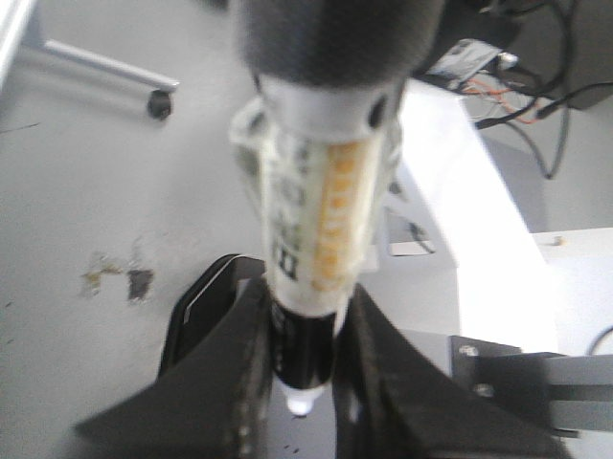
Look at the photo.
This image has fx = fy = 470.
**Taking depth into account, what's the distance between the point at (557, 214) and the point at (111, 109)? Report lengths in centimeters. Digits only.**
145.5

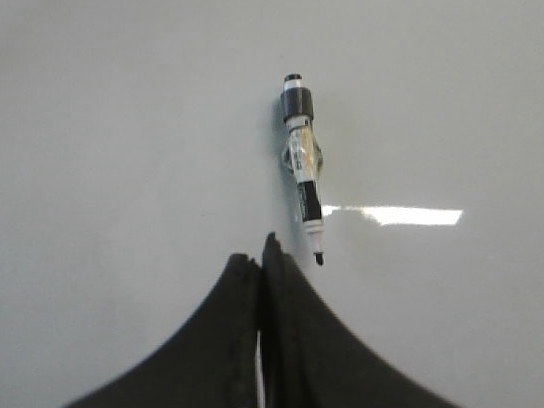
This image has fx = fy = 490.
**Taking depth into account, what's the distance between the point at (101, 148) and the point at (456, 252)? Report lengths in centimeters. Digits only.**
27.8

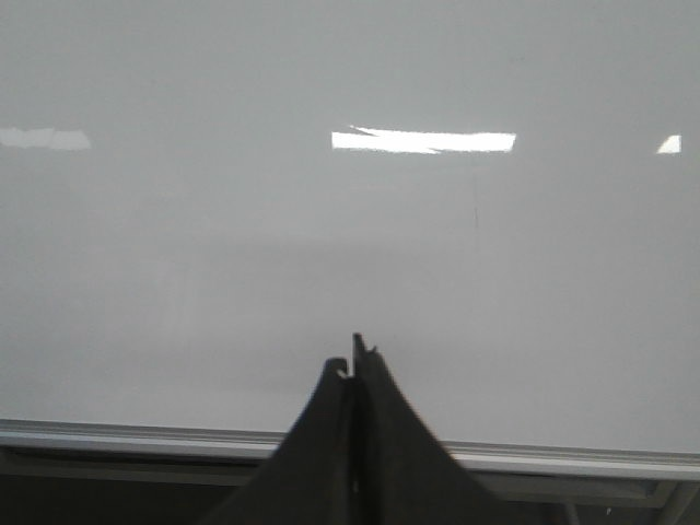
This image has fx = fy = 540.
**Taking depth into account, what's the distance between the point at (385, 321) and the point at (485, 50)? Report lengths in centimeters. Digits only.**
18.1

